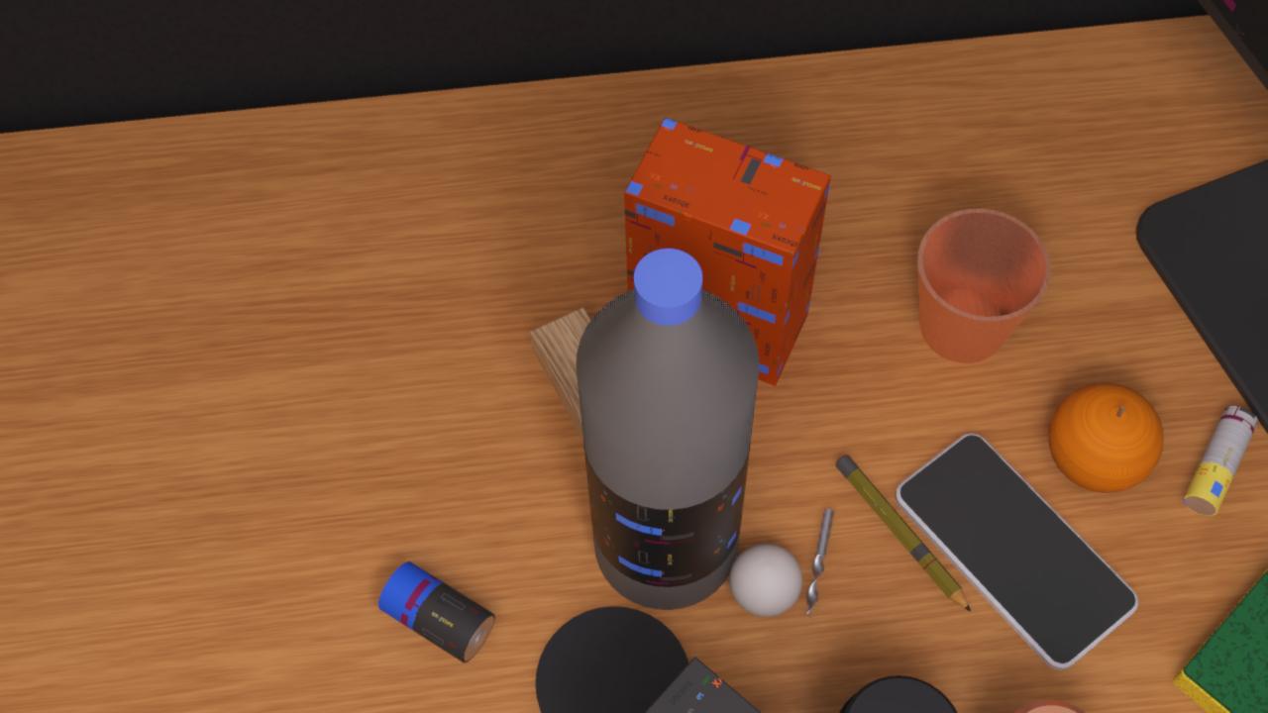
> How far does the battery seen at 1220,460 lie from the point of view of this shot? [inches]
37.6 inches.
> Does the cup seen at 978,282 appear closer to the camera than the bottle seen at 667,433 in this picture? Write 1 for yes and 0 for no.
0
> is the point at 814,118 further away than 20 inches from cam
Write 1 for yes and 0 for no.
1
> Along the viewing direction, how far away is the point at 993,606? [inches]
36.8 inches.
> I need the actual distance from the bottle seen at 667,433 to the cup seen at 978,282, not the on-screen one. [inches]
14.7 inches.
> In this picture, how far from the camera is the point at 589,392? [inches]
29.2 inches.
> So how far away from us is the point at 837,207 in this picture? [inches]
42.2 inches.
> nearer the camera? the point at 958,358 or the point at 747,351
The point at 747,351.
